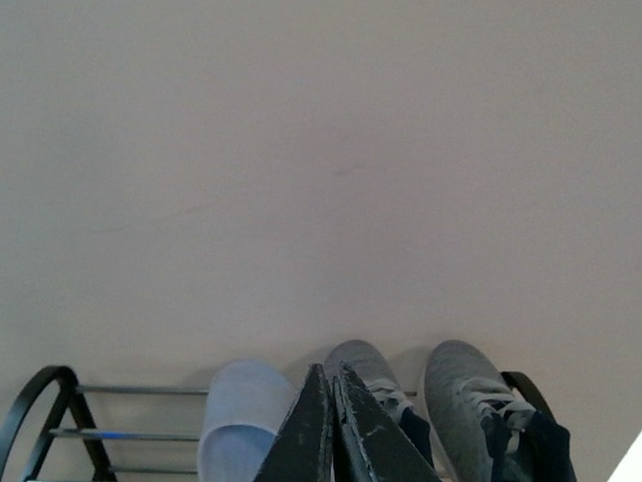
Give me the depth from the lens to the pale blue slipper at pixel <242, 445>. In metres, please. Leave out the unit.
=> 0.475
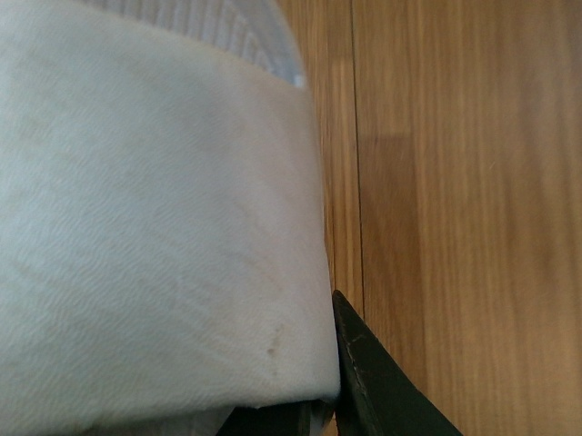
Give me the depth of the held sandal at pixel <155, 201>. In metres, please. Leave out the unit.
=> 0.057
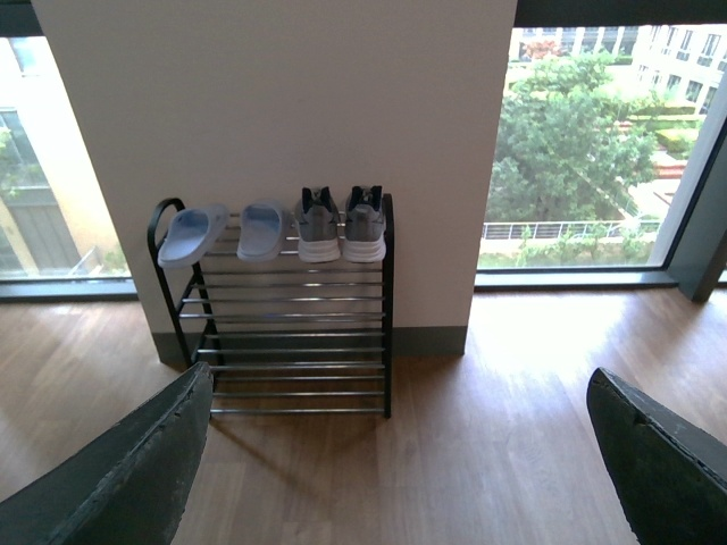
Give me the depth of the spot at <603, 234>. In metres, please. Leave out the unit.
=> 1.452
